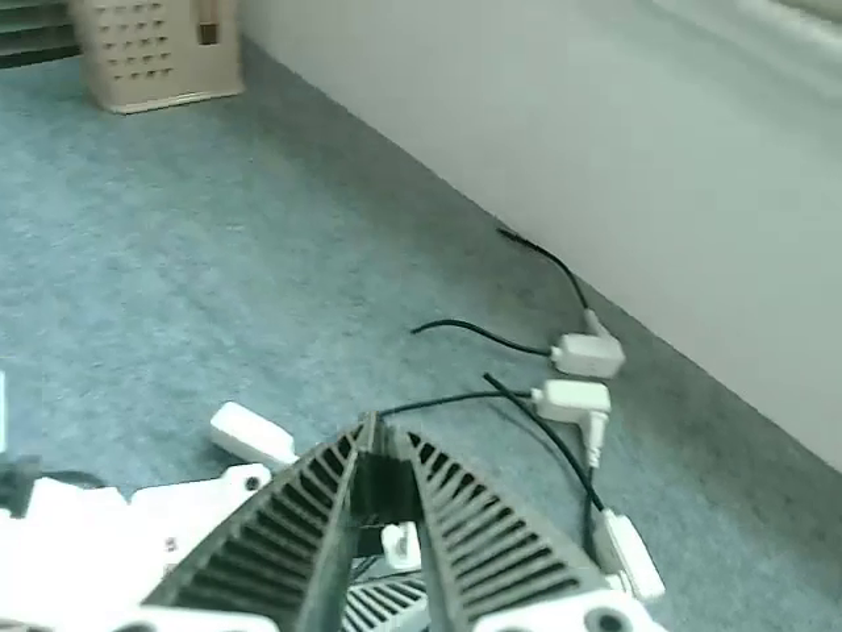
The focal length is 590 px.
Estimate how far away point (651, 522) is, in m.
0.415
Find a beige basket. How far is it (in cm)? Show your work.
Position in the image: (158, 54)
Edges: (85, 58), (239, 46)
Span in the image = √((239 - 85)² + (58 - 46)²) = 154 px
True span ≈ 13.8 cm
Distance from the camera = focal length · true span / span in the image = 590 · 13.8 / 154 = 52.9 cm
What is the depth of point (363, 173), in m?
0.587
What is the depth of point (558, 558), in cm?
8.3
